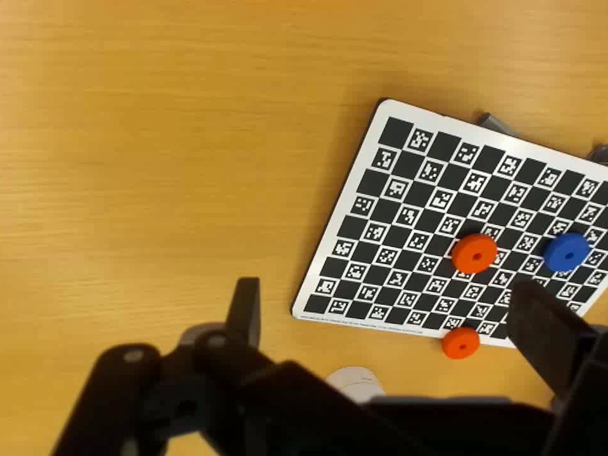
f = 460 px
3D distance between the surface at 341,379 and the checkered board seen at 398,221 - 0.174 meters
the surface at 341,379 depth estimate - 0.444 meters
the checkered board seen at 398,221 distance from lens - 0.367 meters
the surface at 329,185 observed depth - 0.357 meters
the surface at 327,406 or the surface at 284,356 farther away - the surface at 284,356
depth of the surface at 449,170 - 0.349 meters
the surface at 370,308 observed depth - 0.414 meters
